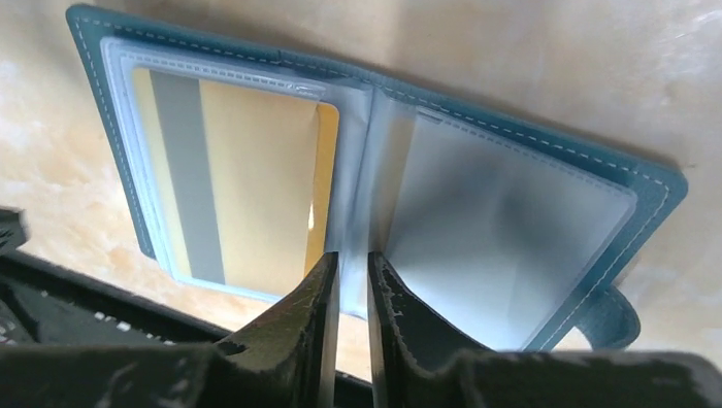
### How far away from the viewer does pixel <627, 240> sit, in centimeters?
11.2 cm

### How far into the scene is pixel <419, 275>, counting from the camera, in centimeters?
14.1 cm

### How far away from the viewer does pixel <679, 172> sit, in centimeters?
10.0 cm

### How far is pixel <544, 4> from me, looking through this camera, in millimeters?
89 mm

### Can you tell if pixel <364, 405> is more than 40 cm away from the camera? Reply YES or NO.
NO

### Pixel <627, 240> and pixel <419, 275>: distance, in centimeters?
5.9 cm

